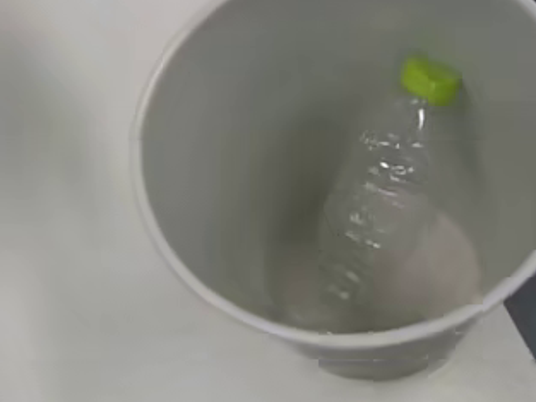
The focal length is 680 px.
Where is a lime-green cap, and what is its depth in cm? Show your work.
Location: (437, 84)
Opposite edges: (403, 67), (457, 94)
Size in the image = sqrt((457 - 403)^2 + (94 - 67)^2) = 60 px
Real size ≈ 3.4 cm
Depth = focal length * real size / size in the image = 680 * 3.4 / 60 = 38.5 cm
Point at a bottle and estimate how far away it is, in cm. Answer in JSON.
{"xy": [384, 236], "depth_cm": 49.2}
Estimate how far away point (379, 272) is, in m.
0.501
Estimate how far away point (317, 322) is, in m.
0.508
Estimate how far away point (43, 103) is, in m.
0.642
